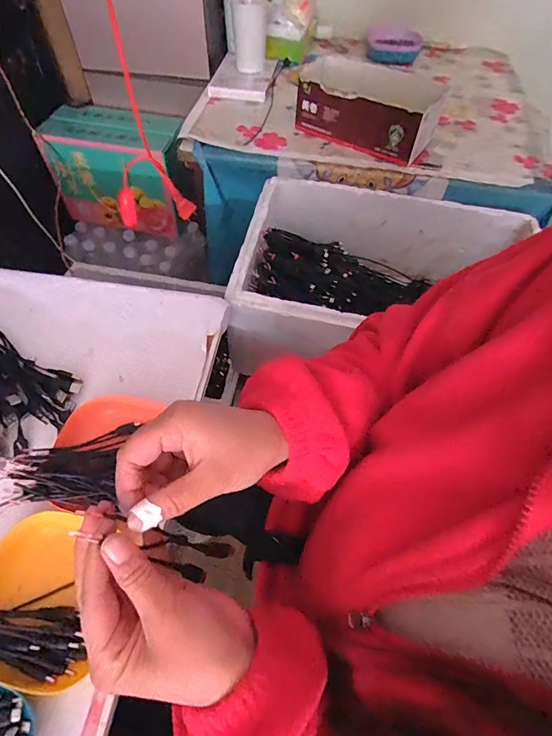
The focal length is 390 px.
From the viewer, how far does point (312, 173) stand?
766 millimetres

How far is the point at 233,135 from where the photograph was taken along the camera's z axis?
0.787 m

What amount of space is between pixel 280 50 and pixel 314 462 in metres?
1.070

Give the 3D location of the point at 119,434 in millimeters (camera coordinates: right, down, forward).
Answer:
(-186, 80, 457)

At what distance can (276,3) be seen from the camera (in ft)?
2.875

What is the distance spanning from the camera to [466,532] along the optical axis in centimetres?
21.7

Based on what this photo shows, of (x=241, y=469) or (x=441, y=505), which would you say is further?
(x=241, y=469)

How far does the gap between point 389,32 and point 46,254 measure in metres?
1.028

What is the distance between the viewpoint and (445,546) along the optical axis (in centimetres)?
22.4

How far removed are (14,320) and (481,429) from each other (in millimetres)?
595

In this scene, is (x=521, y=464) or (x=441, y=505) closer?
(x=521, y=464)

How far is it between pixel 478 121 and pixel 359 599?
975 millimetres

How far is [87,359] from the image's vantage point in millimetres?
524

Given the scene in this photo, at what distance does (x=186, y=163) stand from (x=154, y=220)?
0.280 meters

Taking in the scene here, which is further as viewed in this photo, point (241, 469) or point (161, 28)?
point (161, 28)

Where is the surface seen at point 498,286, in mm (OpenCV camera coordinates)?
(142, -52, 257)

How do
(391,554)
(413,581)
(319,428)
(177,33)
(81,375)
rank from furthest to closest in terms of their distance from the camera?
(177,33), (81,375), (319,428), (391,554), (413,581)

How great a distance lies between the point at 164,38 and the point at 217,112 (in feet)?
0.739

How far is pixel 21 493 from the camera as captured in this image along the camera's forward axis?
38.5 cm

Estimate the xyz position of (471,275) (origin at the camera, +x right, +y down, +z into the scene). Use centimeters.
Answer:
(14.1, -6.7, 29.0)

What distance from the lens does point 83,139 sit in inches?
35.64

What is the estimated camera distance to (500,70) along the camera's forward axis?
1.018 metres

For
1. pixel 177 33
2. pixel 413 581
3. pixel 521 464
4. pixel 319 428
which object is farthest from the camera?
pixel 177 33
